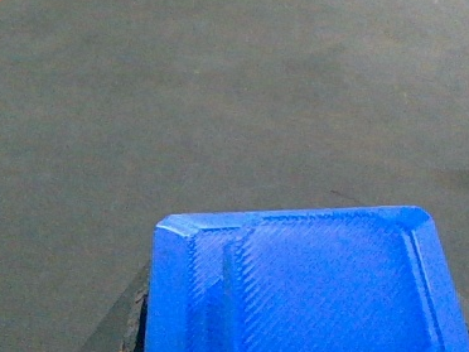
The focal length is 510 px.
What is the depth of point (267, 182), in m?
0.517
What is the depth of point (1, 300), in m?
0.386
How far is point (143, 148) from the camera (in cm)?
54.8
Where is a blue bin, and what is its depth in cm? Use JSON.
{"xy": [306, 334], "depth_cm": 6.5}
